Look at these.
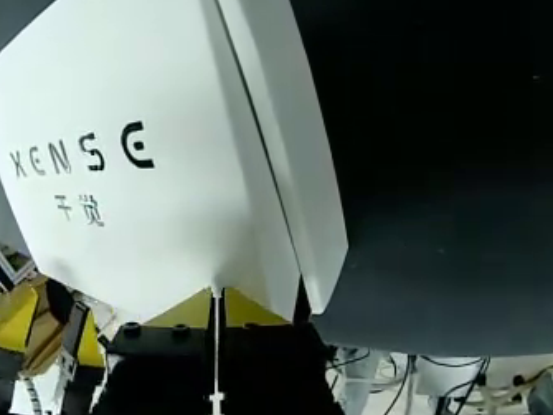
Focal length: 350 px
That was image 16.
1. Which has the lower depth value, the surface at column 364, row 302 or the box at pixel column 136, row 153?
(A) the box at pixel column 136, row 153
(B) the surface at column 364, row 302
A
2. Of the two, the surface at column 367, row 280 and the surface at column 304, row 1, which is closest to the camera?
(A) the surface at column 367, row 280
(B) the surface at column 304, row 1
B
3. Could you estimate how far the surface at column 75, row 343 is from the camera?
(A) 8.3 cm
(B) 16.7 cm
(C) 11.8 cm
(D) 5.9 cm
B
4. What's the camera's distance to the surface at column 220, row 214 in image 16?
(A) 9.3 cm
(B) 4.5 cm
A
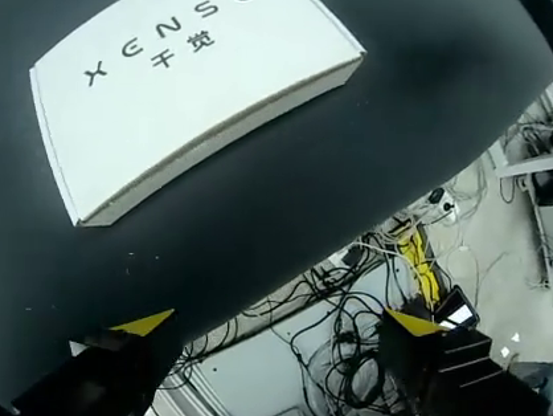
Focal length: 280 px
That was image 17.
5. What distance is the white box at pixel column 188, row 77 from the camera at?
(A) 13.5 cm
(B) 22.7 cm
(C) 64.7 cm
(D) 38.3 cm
A
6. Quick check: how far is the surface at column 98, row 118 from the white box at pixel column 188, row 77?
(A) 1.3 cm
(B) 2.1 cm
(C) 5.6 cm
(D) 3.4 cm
C
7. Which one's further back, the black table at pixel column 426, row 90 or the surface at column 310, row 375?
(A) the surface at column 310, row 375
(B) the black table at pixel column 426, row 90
A
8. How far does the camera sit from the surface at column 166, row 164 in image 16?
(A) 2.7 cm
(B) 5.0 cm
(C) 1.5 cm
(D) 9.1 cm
D
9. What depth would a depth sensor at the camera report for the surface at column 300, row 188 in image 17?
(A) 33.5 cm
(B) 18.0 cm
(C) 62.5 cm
B
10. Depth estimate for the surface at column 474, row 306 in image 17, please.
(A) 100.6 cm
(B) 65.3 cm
A
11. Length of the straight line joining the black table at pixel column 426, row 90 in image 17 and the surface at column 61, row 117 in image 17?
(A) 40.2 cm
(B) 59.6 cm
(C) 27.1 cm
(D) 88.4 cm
C
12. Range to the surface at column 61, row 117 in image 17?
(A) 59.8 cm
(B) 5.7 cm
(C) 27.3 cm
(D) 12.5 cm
D
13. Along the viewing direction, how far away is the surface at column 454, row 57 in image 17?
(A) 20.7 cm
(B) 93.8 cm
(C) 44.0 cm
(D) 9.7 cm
A
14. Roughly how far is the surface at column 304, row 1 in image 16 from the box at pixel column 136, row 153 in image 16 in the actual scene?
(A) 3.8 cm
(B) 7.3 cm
B
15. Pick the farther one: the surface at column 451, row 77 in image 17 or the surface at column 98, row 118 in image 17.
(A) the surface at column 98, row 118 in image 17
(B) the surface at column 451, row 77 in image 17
B
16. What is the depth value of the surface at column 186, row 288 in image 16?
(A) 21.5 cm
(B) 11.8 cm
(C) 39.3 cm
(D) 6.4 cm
B
